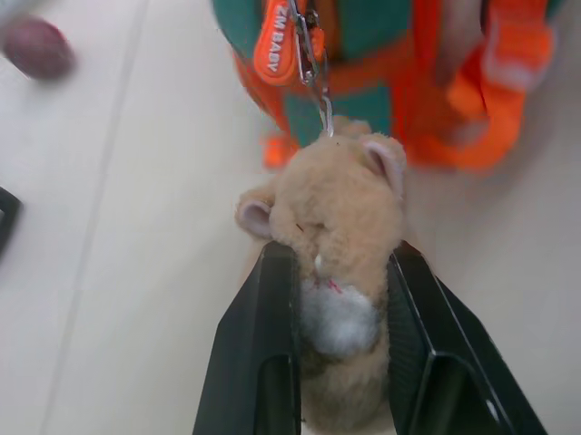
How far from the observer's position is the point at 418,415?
0.064m

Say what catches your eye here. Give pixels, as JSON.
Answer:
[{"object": "metal clip", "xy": [313, 68]}]

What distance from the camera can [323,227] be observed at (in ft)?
0.278

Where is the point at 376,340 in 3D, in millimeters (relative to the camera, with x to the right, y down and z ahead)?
(18, 26, 76)

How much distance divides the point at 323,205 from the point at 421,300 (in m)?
0.030

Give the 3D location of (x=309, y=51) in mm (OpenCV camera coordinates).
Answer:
(6, -50, 107)

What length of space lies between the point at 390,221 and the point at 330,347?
0.031 m

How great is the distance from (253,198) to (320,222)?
0.021 m

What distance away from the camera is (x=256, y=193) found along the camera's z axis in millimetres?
99

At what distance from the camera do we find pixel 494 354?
0.061 m

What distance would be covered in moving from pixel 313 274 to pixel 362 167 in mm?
29

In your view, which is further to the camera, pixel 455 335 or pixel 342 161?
pixel 342 161

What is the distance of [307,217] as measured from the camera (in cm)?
8.5

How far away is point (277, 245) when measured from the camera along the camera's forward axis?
3.33 inches

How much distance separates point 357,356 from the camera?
0.076m

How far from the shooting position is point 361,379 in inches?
2.92

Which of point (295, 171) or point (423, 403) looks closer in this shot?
point (423, 403)
